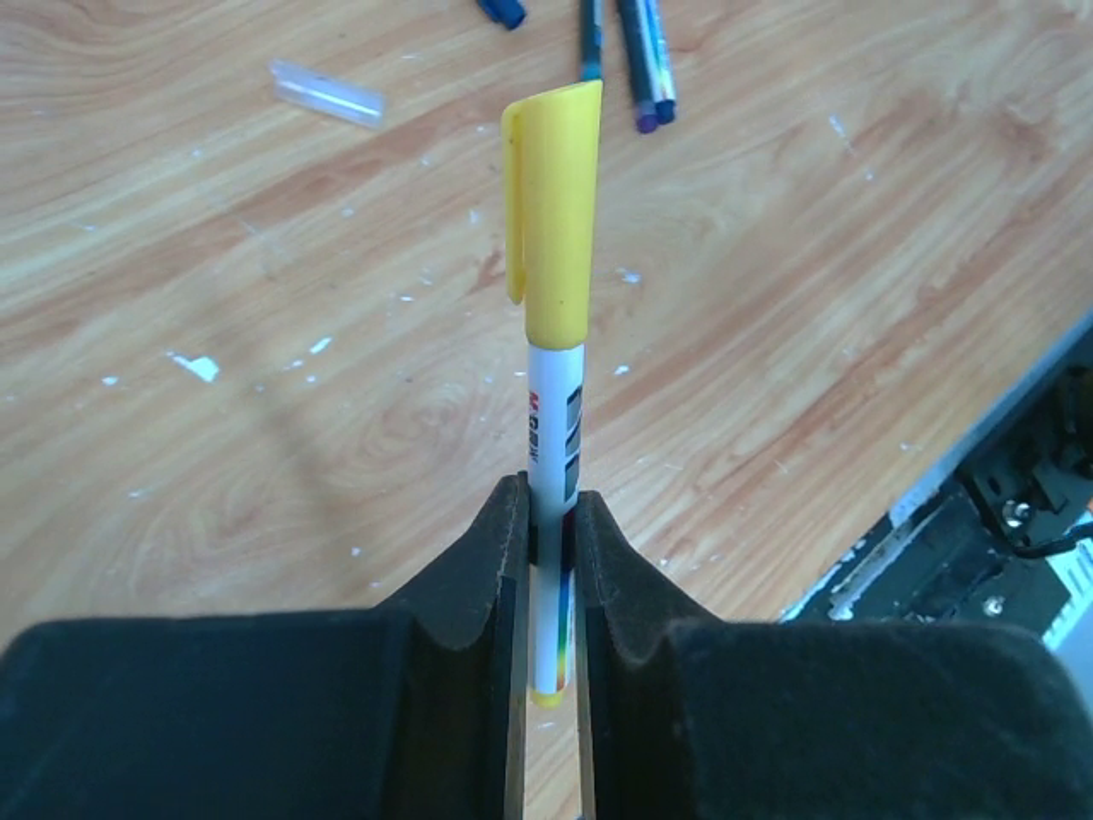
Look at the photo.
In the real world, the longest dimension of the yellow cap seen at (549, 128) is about 4.0 cm.
